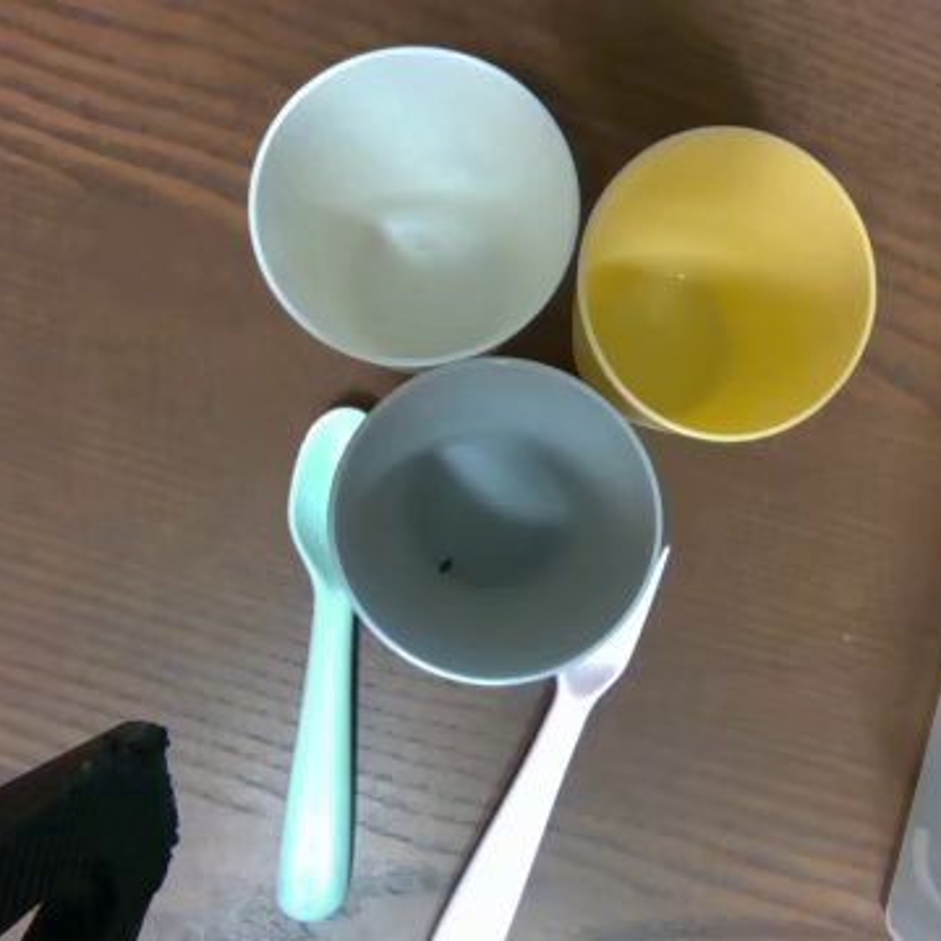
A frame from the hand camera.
[request] If my eyes are on the teal spoon seen at (312, 876) and I'm where the camera is, should I glance right or left to spot the yellow cup seen at (725, 265)?
[reply] right
[request] Is the teal spoon seen at (312, 876) closer to the image's left edge than to its right edge?
[reply] yes
[request] If the image is covered over from the top downward, is the teal spoon seen at (312, 876) hidden before the yellow cup seen at (725, 265)?
[reply] no
